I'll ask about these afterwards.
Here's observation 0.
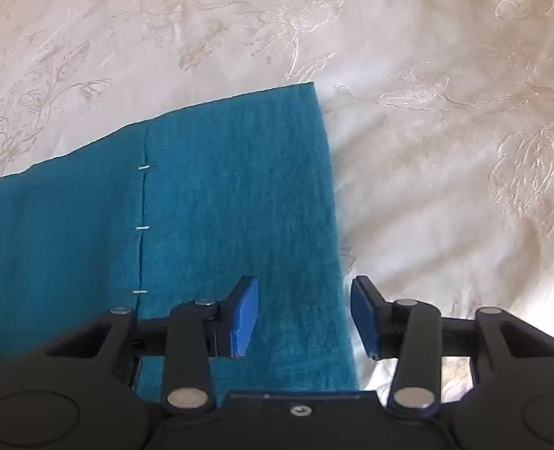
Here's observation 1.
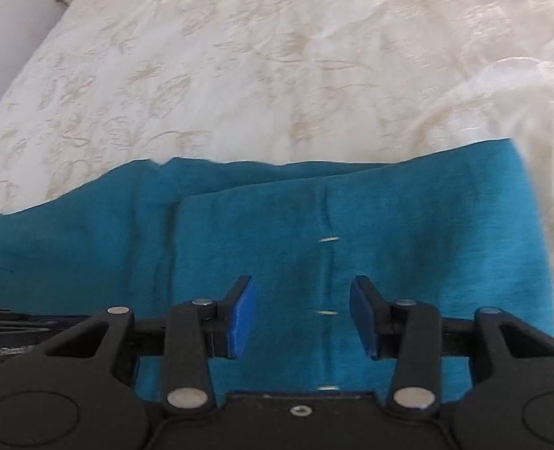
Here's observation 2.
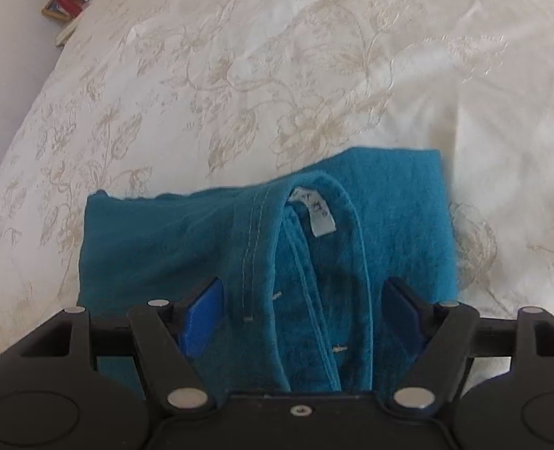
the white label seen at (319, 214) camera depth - 17 cm
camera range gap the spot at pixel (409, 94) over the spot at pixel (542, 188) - 7 cm
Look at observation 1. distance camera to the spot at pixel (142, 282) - 28 cm
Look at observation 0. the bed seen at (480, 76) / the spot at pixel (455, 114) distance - 4 cm
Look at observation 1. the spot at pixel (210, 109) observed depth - 36 cm
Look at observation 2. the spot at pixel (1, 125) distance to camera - 133 cm
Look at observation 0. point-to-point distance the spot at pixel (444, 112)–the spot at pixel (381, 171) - 6 cm
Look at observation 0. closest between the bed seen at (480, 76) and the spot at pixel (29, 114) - The bed seen at (480, 76)
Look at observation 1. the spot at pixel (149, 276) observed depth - 28 cm
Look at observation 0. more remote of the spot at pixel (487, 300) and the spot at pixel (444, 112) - The spot at pixel (444, 112)
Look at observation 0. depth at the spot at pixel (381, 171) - 21 cm
